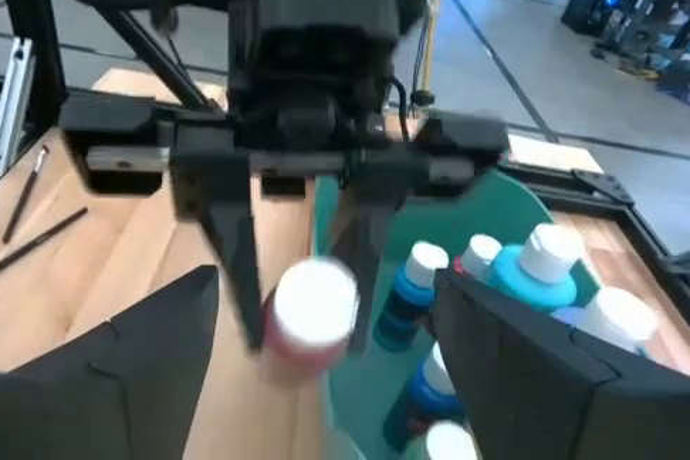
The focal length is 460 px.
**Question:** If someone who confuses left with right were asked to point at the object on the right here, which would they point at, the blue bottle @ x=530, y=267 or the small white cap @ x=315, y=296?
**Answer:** the small white cap

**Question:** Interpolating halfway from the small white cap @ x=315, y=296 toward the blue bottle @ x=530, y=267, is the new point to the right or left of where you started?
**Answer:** right

